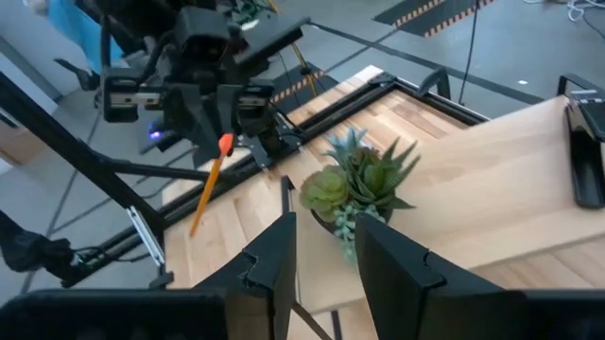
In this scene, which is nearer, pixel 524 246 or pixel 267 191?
pixel 524 246

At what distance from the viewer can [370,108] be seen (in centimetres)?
83.0

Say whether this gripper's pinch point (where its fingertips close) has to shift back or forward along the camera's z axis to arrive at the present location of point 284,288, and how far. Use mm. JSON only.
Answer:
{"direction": "back", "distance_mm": 34}

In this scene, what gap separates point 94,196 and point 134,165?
2.896 meters

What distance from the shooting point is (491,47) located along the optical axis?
2380 millimetres

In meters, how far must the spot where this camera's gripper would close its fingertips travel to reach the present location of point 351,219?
0.227

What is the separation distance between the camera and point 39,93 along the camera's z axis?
15.874 feet

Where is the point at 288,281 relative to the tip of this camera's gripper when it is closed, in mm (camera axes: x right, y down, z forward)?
(-14, 11, -26)

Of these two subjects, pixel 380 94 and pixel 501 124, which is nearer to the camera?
pixel 501 124

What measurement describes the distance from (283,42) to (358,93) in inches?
17.67

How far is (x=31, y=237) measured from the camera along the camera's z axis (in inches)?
27.40

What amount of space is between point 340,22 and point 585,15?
246.4cm

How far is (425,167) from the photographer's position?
421 mm

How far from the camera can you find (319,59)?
3.414 m

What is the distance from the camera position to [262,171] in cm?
81.6

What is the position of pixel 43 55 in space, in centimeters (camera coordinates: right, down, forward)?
(-405.7, -186.2, 480.3)

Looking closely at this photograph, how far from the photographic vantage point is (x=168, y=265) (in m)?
0.696

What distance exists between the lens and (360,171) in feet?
1.065

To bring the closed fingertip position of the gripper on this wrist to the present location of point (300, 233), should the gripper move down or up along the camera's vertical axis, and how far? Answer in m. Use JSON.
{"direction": "down", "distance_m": 0.065}

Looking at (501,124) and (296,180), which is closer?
(501,124)

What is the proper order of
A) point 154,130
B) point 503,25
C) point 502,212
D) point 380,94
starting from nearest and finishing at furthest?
point 502,212
point 380,94
point 154,130
point 503,25

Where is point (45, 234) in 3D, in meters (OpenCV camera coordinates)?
(-2.370, 0.573, 2.835)

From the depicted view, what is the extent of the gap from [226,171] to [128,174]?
235 mm

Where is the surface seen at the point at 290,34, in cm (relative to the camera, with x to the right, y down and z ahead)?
(-3.7, -52.2, 115.2)

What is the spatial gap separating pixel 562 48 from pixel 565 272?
7.854ft

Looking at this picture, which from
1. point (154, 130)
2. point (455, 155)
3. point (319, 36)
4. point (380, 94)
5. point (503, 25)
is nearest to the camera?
point (455, 155)

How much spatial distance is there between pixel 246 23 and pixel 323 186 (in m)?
1.297
